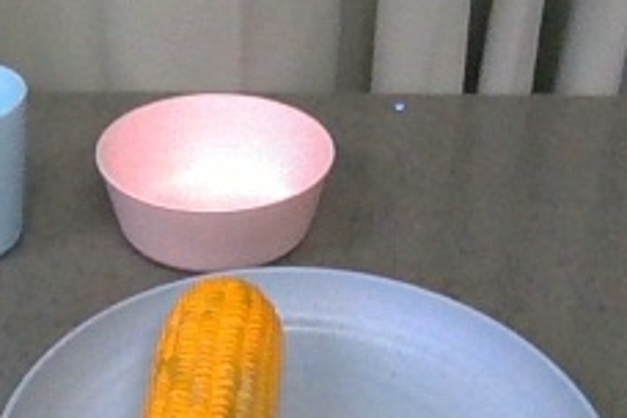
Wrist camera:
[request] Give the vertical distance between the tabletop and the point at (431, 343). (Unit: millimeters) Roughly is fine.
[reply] 19 mm
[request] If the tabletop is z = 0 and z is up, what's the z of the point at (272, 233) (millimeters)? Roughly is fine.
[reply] 24 mm
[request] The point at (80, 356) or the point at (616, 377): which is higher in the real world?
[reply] the point at (80, 356)
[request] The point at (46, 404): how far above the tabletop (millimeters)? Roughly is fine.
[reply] 23 mm
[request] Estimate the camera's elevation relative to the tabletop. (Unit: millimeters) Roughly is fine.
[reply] 304 mm
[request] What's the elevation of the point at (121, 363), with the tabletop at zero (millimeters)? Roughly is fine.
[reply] 19 mm
